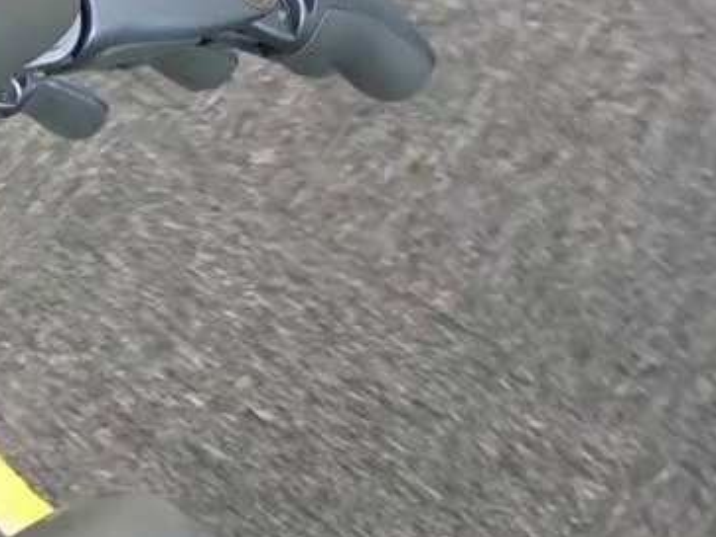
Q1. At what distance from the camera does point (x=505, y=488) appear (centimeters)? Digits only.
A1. 54.9

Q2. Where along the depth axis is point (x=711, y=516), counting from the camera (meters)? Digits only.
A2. 0.539

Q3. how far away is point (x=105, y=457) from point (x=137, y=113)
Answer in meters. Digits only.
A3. 0.253

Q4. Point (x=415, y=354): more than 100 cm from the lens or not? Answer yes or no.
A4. No

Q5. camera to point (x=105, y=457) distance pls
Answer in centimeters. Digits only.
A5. 56.9

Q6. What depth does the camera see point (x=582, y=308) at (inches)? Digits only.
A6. 22.4

